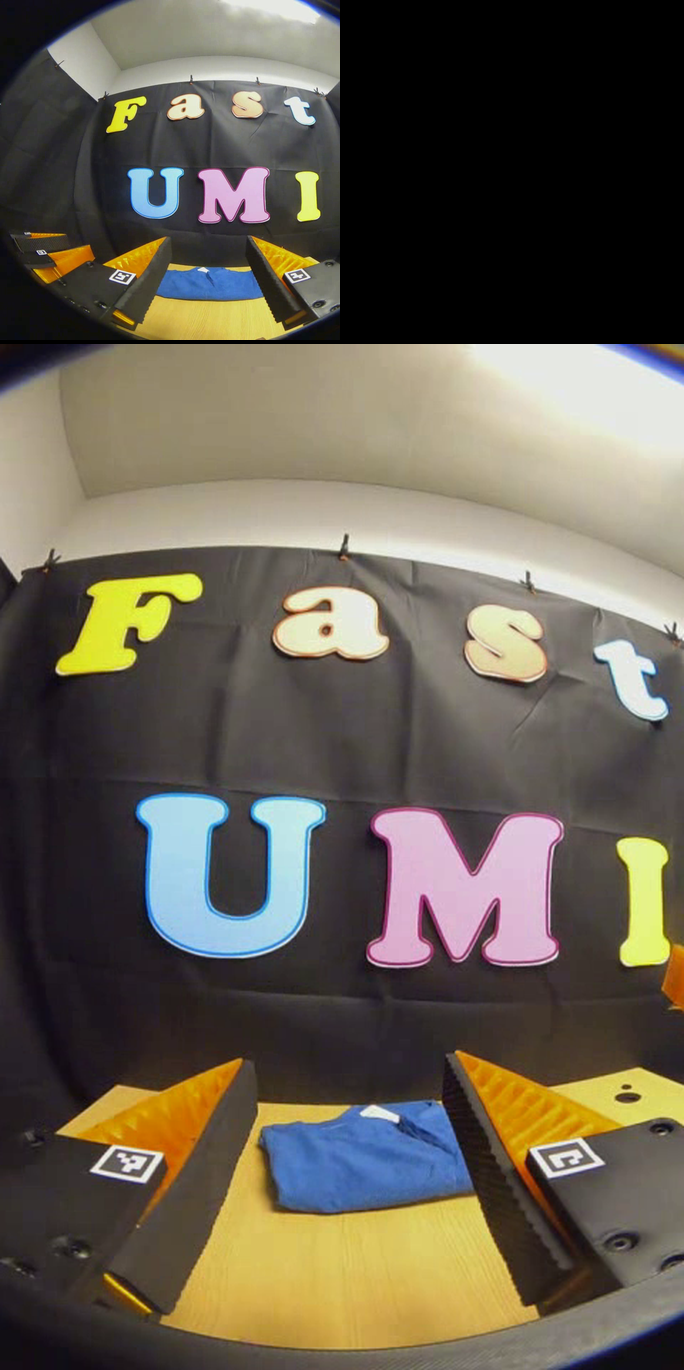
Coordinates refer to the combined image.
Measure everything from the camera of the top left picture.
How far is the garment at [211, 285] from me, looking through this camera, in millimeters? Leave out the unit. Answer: 454
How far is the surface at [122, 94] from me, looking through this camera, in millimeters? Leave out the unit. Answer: 1144
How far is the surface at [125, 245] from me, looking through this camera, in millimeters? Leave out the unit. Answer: 853
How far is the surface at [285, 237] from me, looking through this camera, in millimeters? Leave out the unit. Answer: 544
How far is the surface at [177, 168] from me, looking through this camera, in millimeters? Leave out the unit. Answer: 848
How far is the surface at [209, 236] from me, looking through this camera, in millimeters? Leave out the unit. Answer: 707
